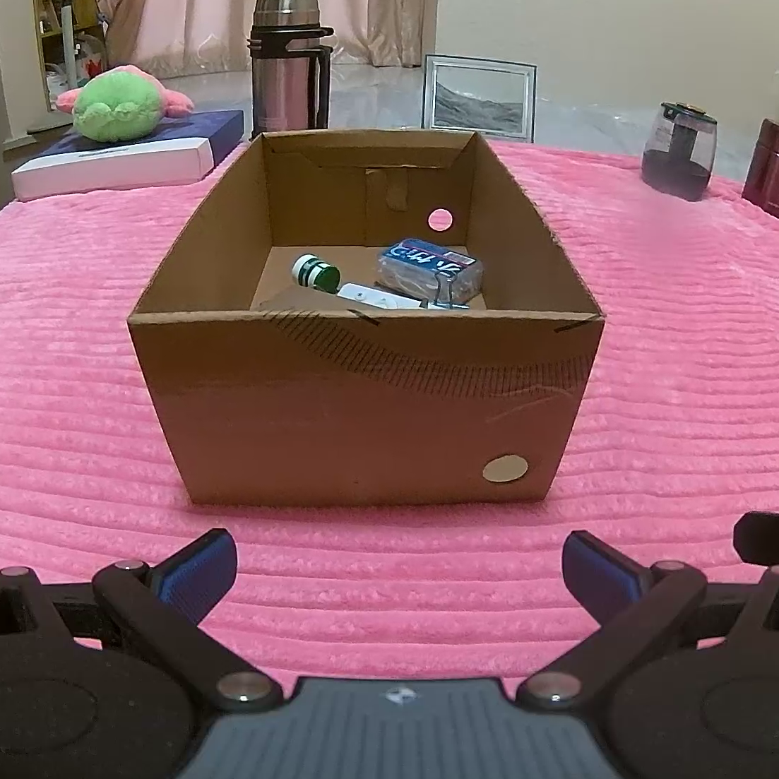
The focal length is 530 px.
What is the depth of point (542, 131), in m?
1.019
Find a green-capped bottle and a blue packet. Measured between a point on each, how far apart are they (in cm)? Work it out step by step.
Green-capped bottle: pixel (315, 273), depth ≈ 44.1 cm
Blue packet: pixel (430, 270), depth ≈ 43.4 cm
Difference across the image ≈ 9.9 cm
Depth difference = 44.1 - 43.4 = 0.7 cm
Total distance = √(difference across the image² + depth difference²) = √(9.9² + 0.7²) = 9.9 cm
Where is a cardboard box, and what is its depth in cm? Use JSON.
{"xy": [367, 411], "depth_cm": 24.4}
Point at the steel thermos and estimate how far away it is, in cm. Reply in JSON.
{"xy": [287, 65], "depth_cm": 67.9}
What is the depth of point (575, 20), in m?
1.164
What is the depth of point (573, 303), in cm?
25.1
